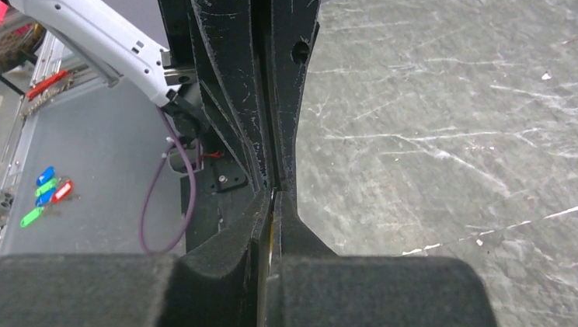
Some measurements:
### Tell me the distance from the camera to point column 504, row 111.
0.455 meters.

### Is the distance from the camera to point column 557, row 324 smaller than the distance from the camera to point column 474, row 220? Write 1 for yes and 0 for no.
1

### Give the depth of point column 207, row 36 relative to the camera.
0.120 meters.

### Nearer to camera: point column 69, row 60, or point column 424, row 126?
Point column 424, row 126.

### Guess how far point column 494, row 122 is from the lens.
0.452 meters.

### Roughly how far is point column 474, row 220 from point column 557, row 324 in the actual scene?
0.122 meters.

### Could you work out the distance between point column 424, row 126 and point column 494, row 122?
0.088 meters.

